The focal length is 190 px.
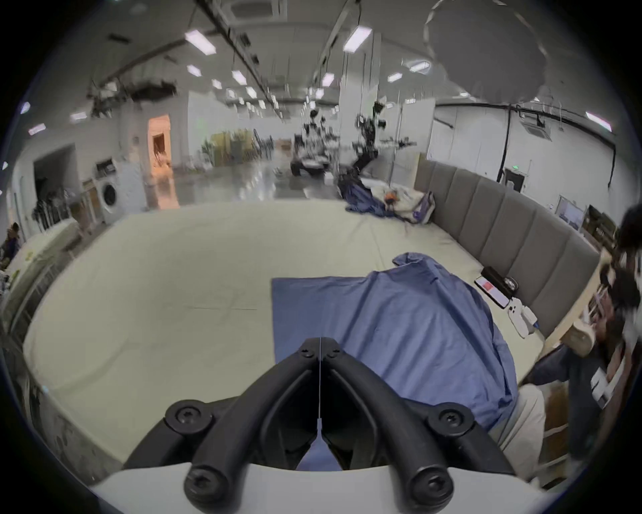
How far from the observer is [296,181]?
360.0 centimetres

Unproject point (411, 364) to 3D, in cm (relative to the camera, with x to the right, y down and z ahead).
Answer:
(17.4, 20.5, 30.3)

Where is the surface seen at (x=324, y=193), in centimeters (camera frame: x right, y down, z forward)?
(5.1, -103.9, 296.6)

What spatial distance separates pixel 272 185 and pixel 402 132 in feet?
8.44

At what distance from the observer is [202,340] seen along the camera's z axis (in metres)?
0.30

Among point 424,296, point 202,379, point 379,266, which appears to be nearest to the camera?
point 202,379

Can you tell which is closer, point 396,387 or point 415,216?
point 396,387

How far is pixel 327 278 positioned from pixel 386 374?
0.28 metres

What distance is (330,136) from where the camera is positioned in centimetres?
367.1

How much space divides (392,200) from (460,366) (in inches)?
34.41

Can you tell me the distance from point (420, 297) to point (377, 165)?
410.4 centimetres

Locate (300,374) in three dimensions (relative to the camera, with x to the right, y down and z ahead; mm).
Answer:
(-9, 50, 71)

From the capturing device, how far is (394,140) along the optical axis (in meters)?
2.88

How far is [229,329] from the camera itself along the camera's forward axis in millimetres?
338

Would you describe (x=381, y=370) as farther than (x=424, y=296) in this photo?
No

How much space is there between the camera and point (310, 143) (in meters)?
3.61

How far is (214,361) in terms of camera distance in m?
0.27

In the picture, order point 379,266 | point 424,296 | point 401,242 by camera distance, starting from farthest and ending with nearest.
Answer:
point 401,242 → point 379,266 → point 424,296

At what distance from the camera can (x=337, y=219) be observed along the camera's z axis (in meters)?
0.85

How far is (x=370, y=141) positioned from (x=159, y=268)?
2.73 m

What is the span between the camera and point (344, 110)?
4688 millimetres

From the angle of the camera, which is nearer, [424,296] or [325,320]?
[325,320]

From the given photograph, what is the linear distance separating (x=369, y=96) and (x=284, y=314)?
6612 mm
